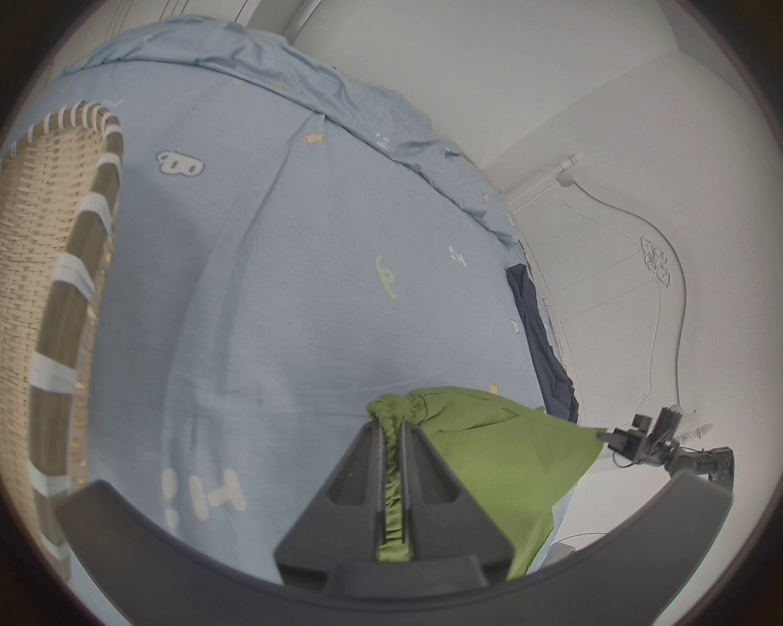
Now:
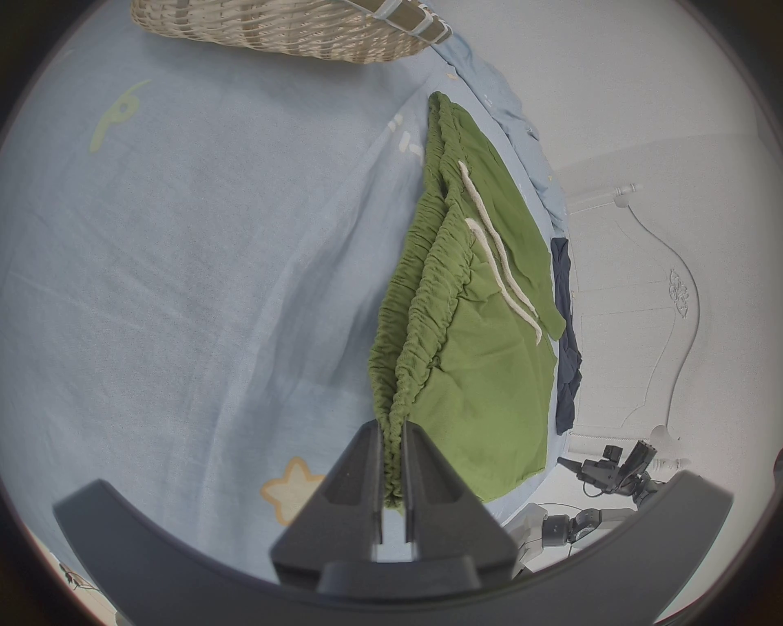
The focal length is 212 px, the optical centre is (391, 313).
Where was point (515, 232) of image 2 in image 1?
hidden
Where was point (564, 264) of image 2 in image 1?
[528, 295]
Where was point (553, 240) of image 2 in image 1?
[509, 271]
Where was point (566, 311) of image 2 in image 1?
[543, 345]
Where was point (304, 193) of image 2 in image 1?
out of view
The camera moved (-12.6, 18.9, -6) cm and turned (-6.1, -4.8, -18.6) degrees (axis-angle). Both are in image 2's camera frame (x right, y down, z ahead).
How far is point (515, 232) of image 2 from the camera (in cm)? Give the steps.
In image 1: hidden, so can't triangulate
Depth ≈ 20.4 cm
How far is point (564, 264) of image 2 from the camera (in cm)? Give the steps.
In image 1: (528, 295)
Lens distortion: too large to triangulate
Depth ≈ 55.8 cm
